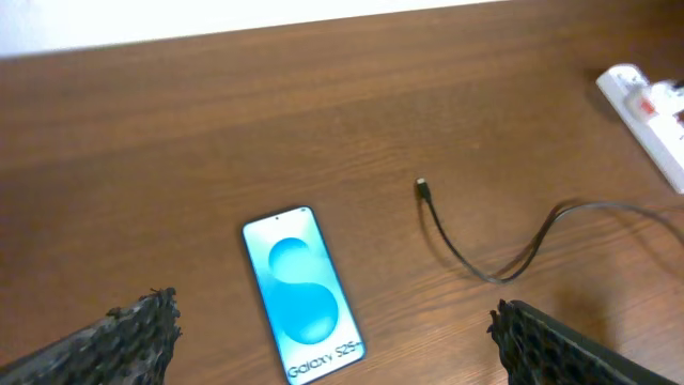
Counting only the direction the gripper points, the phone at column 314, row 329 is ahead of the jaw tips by 160 millimetres.
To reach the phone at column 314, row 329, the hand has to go left.
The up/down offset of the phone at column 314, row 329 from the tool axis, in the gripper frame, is 181 millimetres down.
